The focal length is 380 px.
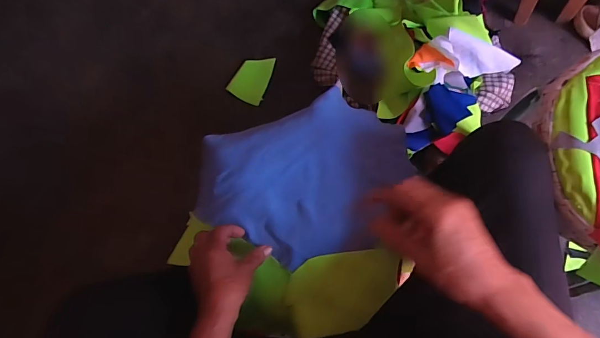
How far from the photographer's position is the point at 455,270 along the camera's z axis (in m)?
0.287

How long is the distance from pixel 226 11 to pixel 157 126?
383 millimetres

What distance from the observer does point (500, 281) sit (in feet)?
0.929

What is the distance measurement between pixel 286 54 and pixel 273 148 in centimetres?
51.0

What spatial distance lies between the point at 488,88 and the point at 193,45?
74.3 cm

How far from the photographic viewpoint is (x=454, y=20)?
2.680ft

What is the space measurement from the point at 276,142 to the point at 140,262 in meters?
0.533

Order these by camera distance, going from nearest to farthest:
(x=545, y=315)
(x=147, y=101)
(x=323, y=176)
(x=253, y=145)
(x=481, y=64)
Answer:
(x=545, y=315), (x=323, y=176), (x=253, y=145), (x=481, y=64), (x=147, y=101)

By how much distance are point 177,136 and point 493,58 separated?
0.757 meters

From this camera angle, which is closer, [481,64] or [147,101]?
[481,64]

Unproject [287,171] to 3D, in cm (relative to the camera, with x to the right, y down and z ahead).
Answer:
(-1.5, 0.4, 57.0)

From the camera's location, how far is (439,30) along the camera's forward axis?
85.1 centimetres

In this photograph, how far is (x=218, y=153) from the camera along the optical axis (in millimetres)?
628

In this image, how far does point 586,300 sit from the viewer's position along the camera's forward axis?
28.81 inches

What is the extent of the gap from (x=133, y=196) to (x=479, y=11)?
888 mm

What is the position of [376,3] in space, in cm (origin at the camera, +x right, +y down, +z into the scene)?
(20.2, -43.0, 97.4)

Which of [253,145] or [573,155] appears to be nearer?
[573,155]

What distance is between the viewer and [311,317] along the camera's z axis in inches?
20.30

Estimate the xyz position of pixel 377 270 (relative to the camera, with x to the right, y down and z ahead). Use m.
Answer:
(0.108, 0.140, 0.509)

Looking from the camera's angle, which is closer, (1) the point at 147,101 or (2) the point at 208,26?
(1) the point at 147,101

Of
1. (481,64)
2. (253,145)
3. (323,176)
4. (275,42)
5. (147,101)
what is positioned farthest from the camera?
(275,42)

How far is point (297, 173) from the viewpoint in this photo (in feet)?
1.854

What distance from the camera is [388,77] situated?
2.747 ft
